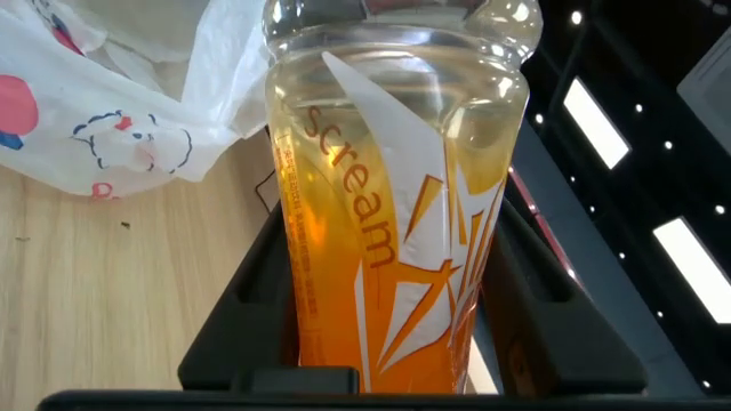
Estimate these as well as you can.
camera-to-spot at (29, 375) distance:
13cm.
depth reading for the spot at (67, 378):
15cm.
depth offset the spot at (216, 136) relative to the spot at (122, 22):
-4cm.
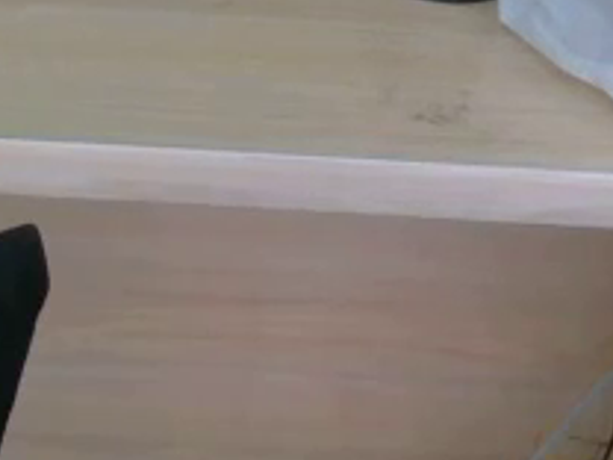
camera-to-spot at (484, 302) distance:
84cm.
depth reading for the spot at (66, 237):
82cm.
